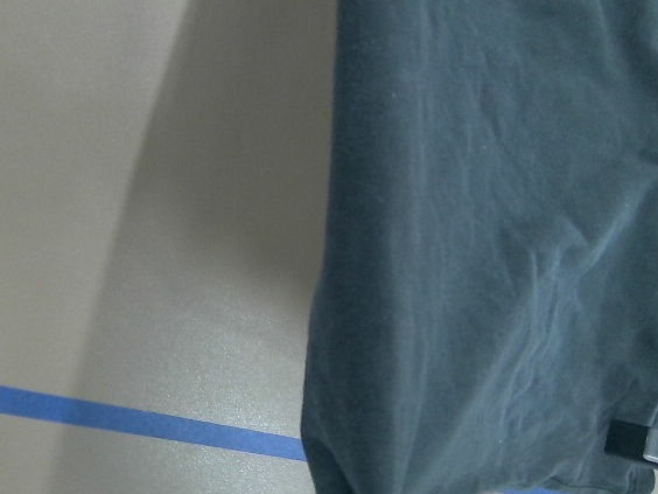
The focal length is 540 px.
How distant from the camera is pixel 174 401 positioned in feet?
0.716

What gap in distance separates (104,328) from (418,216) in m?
0.121

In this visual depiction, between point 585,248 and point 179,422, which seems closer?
point 179,422

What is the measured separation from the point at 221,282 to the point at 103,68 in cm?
8.8

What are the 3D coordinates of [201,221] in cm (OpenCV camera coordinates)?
(-4.9, -1.0, 20.8)

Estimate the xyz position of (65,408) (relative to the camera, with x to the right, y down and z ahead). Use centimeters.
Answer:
(-9.4, 5.8, 19.6)

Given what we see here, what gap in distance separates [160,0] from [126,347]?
0.127 m

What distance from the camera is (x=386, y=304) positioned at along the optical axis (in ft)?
0.551

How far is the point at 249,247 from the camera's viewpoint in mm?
216

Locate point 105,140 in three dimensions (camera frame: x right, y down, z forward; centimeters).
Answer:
(-7.8, -3.7, 19.0)

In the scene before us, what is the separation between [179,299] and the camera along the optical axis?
211mm

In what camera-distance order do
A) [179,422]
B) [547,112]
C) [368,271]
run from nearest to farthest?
[368,271] → [179,422] → [547,112]

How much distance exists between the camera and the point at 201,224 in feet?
0.682

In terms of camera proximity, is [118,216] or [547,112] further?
[547,112]

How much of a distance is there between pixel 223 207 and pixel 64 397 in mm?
89

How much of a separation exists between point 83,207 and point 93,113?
0.032 m

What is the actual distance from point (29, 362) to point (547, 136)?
0.242 metres

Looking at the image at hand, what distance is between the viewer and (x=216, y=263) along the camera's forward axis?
0.700ft

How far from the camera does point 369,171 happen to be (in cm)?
17.1

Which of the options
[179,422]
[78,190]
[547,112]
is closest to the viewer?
[78,190]

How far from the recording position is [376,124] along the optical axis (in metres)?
0.167

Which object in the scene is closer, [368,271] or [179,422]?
[368,271]

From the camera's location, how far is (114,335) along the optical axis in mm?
203
